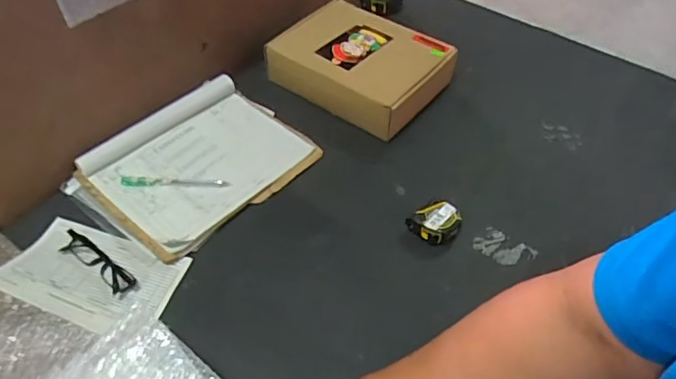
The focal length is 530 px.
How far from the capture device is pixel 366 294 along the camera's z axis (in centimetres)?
66.7

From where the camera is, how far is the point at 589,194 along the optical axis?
79.5 centimetres

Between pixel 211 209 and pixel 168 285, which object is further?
pixel 211 209

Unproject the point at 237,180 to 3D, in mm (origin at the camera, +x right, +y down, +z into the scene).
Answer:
(-149, -14, 787)

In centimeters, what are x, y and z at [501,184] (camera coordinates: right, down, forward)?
(24.9, -0.8, 80.7)

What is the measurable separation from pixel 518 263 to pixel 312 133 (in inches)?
14.78

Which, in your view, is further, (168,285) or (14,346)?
(168,285)

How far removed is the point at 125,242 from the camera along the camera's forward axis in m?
0.73

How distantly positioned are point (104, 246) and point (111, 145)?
0.547ft

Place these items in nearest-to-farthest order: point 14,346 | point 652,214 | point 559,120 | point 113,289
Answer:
point 14,346 → point 113,289 → point 652,214 → point 559,120

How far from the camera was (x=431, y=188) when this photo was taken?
2.609ft

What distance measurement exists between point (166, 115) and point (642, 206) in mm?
737

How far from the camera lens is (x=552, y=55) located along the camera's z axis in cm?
96.5

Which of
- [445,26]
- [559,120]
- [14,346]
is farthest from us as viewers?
[445,26]

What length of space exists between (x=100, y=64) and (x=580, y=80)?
0.79 m

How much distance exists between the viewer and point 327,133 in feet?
2.84

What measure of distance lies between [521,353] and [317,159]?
0.51m

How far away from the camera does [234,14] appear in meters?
0.85

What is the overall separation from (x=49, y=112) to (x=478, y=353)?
66.6cm

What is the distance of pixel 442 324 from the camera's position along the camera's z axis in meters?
0.64

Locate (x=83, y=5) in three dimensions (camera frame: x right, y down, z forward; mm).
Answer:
(-326, -236, 678)

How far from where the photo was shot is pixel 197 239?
0.71 metres
